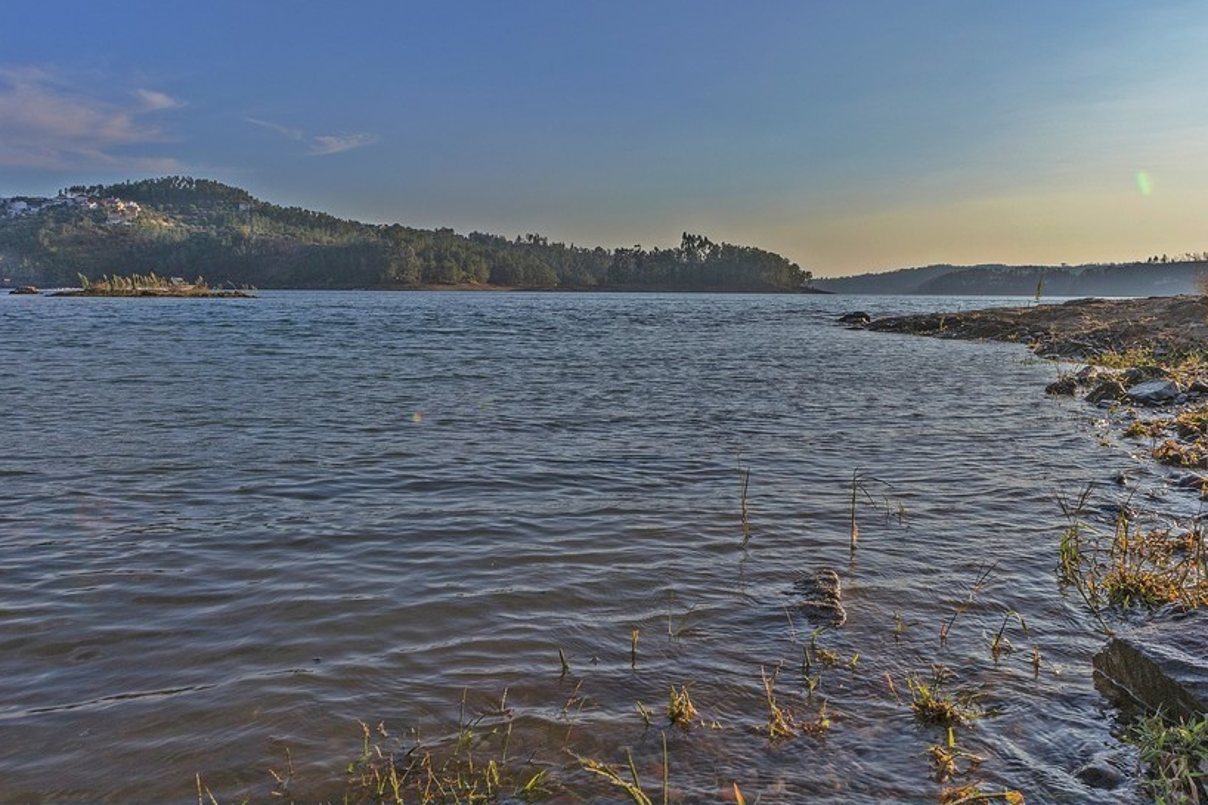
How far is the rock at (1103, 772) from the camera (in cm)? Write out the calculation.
Edge pixels: (1076, 777), (1125, 777)
Real size ≈ 26.2 cm
Apparent size = 1125 - 1076 = 49 px
Focal length ≈ 720 px
Distance = focal length · real size / apparent size = 720 · 26.2 / 49 = 385.0 cm
